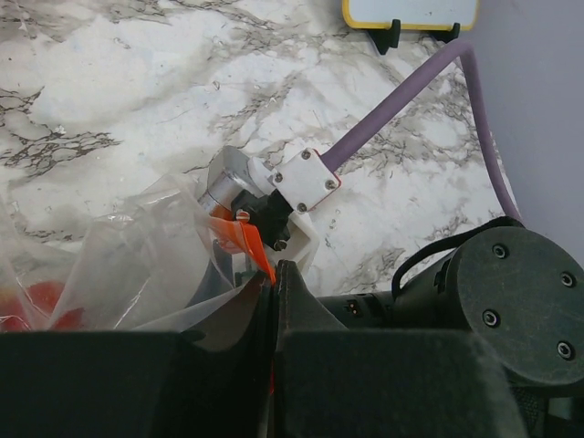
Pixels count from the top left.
1. Need the closer of the point at (546, 250) and the point at (38, 224) to the camera. Answer in JSON.
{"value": "point at (546, 250)"}
2. depth from camera for the point at (541, 119)
(Unit: centimetres) Roughly is fine. Answer in JSON.
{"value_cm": 54}
3. 20 cm — is the point at (46, 142) closer than that to the camera? Answer in JSON.
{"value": false}
4. Is the point at (353, 286) more than 80 cm from where the picture was taken? Answer in JSON.
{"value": false}
5. How far away from the viewer does the point at (97, 200) sit? (Unit: centimetres) Roughly is fine. Answer in JSON.
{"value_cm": 25}
6. How far from the camera would you say the point at (170, 285) is? (Unit: centimetres) Roughly is fine. Answer in JSON.
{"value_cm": 26}
